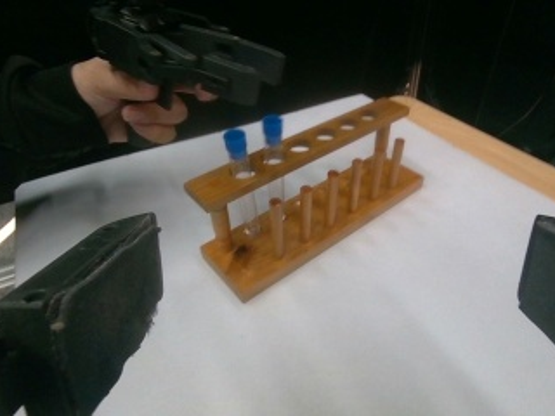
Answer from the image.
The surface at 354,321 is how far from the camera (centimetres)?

The camera is 28.6 centimetres from the surface at 354,321.

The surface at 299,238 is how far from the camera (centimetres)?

The camera is 33.8 centimetres from the surface at 299,238.

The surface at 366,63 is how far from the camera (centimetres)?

The camera is 144.9 centimetres from the surface at 366,63.

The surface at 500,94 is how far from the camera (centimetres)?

The camera is 134.8 centimetres from the surface at 500,94.

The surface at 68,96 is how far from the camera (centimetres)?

The camera is 31.8 centimetres from the surface at 68,96.

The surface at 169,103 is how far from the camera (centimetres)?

The camera is 30.6 centimetres from the surface at 169,103.

